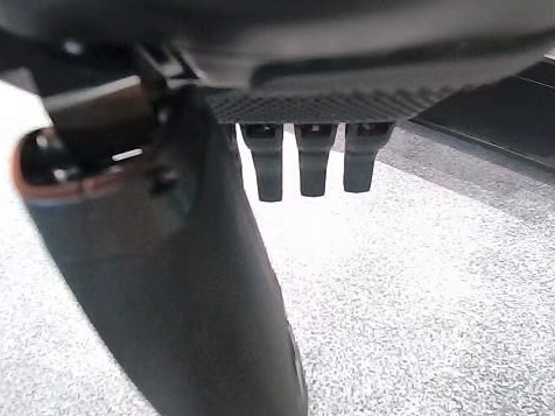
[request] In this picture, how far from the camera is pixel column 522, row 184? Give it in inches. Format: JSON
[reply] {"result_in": 24.5}
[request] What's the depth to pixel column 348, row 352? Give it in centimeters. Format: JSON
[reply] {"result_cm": 44.8}
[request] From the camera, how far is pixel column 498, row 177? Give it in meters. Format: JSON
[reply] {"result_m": 0.635}
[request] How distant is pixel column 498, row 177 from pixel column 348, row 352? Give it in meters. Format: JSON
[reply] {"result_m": 0.434}
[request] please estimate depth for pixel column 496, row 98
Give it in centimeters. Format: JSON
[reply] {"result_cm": 64.1}
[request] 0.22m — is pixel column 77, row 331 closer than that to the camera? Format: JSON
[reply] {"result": false}
